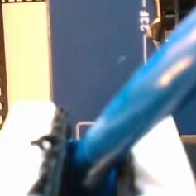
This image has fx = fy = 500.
Query: Guess how far the spot at (170, 1) is from the lens. (in cm)
Result: Estimated at 12.0 cm.
Query: Could you estimate how far the spot at (89, 10) is from the camera, in cm?
Result: Roughly 12.2 cm from the viewpoint.
Query: So how far away from us is the spot at (155, 23) in this picture, in cm?
Result: Approximately 12.1 cm.
Query: Depth to the spot at (155, 164), please. (in cm)
Result: Maybe 8.6 cm.
Query: Camera distance of the spot at (158, 3), in cm?
Result: About 12.0 cm from the camera.
Query: I want to know how far the spot at (83, 71) is from the camera. (in cm)
Result: Close to 12.3 cm.
Query: depth from camera for the spot at (135, 11)
(in cm)
Result: The depth is 12.1 cm.
